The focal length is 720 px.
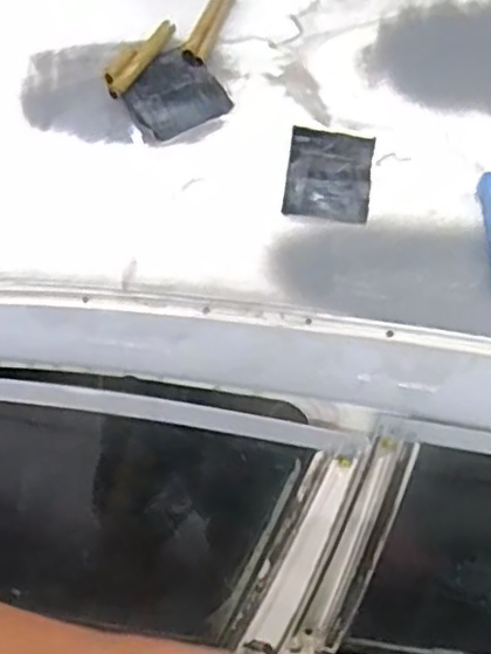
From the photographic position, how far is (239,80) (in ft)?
2.869

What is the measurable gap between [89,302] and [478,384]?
40.7 cm

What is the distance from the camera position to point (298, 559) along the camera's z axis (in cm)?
78.5

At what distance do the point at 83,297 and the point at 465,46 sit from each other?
21.84 inches

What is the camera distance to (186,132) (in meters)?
0.848

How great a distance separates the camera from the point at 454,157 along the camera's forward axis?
2.657 feet

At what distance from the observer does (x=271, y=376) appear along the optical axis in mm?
726

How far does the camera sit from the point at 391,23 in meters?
0.922

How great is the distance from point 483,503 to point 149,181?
88.2 centimetres

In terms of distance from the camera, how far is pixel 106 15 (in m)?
0.951

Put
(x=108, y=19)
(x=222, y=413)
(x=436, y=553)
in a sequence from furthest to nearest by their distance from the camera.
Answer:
(x=436, y=553), (x=108, y=19), (x=222, y=413)

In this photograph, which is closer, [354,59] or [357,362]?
[357,362]

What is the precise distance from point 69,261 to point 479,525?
89.9 cm

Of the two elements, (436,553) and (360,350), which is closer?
(360,350)

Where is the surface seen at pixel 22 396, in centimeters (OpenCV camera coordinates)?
(-22.9, 7.3, 75.6)

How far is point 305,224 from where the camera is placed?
775 millimetres

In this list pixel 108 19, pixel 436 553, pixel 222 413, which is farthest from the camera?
pixel 436 553

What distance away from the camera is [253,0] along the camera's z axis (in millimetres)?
951

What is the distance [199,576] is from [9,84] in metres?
0.750

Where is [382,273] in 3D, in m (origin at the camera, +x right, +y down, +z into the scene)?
(0.143, -0.055, 0.743)

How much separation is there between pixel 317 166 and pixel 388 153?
0.087 meters

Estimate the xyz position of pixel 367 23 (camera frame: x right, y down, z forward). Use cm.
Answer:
(15.4, -37.5, 92.2)

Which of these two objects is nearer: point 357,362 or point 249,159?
point 357,362
